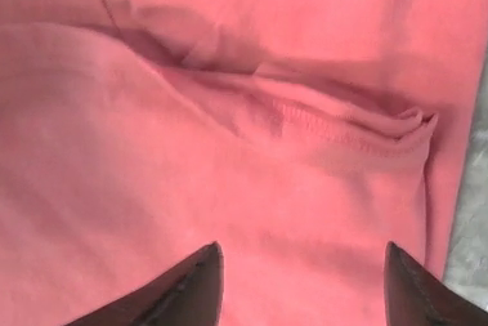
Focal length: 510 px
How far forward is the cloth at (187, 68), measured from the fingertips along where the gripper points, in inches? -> Roughly 3.6 inches ahead of the tips.
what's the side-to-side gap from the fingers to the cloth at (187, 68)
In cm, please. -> About 5.0 centimetres left, I think.
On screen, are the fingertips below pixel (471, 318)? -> No.
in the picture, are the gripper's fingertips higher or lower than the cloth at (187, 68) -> The gripper's fingertips are lower in the picture.
